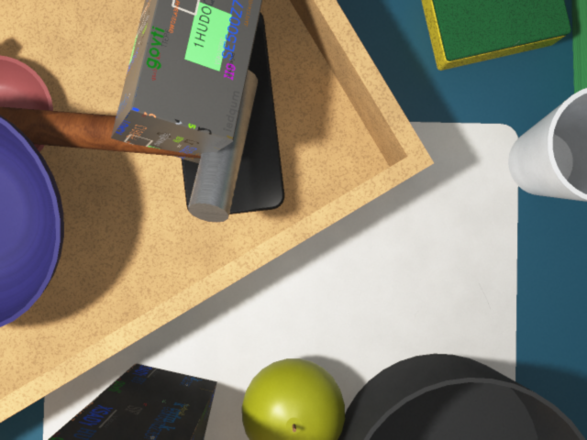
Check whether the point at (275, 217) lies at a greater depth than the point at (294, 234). yes
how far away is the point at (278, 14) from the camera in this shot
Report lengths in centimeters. 50.1 cm
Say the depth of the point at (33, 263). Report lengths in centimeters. 44.2 cm
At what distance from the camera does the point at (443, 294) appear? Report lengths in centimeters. 50.1 cm
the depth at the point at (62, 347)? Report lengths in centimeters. 49.3 cm
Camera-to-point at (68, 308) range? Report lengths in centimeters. 49.4 cm
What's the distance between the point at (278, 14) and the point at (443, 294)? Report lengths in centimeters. 26.0 cm
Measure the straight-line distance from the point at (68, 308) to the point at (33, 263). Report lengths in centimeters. 6.5 cm
